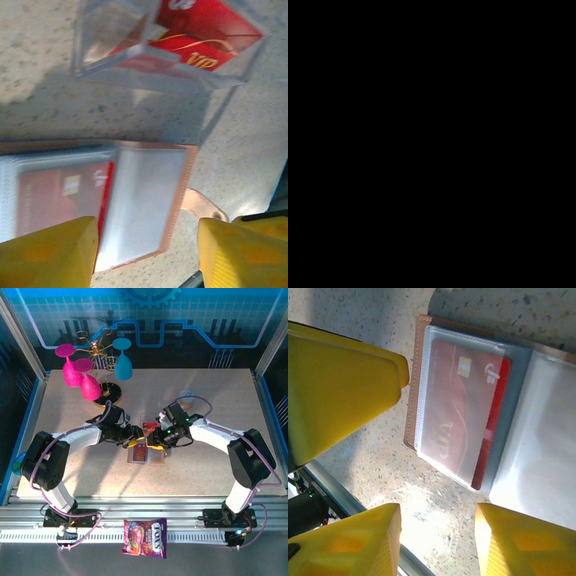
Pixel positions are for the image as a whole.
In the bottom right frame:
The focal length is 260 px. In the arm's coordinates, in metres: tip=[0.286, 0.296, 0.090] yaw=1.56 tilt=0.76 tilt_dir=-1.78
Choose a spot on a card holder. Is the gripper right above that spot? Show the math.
Card holder: pixel (566, 430)
Where the gripper would land: (521, 454)
Gap right in the picture ≈ 0.021 m
Gap up in the picture ≈ 0.018 m
Picture right, in the arm's axes = (cos(yaw), sin(yaw)) = (cos(1.56), sin(1.56)) = (0.011, 1.000)
Picture up, in the arm's axes = (-sin(yaw), cos(yaw)) = (-1.000, 0.011)
Move = gap right × picture right + gap up × picture up = 0.021 × (0.011, 1.000) + 0.018 × (-1.000, 0.011) = (-0.018, 0.021) m
Goal = tip + move = (0.286, 0.296) + (-0.018, 0.021) = (0.268, 0.317) m
Length of the move = √((-0.018)² + 0.021²) = 0.028 m
Lined up (within 0.02 m)? 0.028 ≥ 0.02, so no
